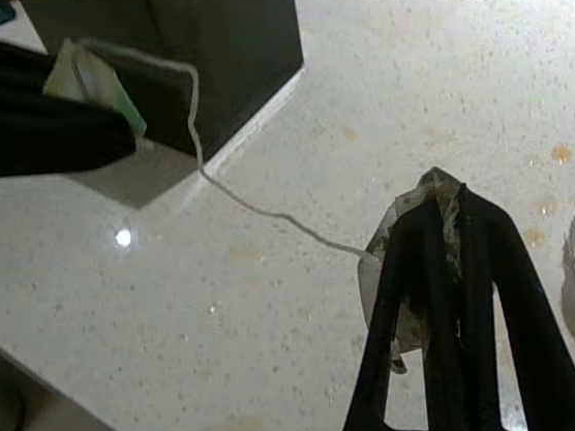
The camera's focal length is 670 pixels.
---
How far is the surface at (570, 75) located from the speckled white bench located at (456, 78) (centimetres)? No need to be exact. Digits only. 9
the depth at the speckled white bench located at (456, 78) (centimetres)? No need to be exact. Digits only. 52
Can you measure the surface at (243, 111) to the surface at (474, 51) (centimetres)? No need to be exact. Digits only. 20
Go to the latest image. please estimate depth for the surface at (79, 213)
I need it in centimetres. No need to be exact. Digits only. 49
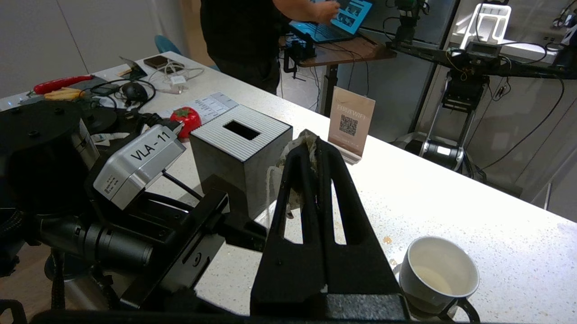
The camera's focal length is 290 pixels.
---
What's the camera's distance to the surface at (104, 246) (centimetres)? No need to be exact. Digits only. 19
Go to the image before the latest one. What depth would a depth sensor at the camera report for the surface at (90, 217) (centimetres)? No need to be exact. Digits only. 48
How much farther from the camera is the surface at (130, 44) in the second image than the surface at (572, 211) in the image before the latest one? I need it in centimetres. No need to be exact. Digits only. 164
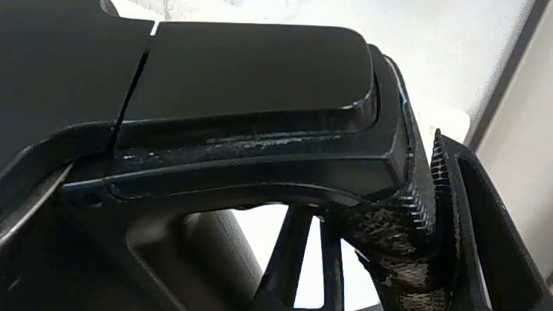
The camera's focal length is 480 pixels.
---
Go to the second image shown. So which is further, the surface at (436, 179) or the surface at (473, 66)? surface at (473, 66)
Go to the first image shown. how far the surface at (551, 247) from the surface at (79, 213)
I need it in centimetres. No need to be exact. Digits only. 32
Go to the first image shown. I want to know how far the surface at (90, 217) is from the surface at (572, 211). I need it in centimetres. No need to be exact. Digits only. 33
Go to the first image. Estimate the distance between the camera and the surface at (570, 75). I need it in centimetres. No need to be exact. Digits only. 50
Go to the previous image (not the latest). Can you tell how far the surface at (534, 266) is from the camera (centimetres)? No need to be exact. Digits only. 49
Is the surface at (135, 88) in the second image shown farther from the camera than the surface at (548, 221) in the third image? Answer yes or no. yes
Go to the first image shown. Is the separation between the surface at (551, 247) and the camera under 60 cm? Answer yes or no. yes
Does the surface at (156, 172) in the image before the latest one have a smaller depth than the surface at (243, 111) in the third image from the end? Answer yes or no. yes
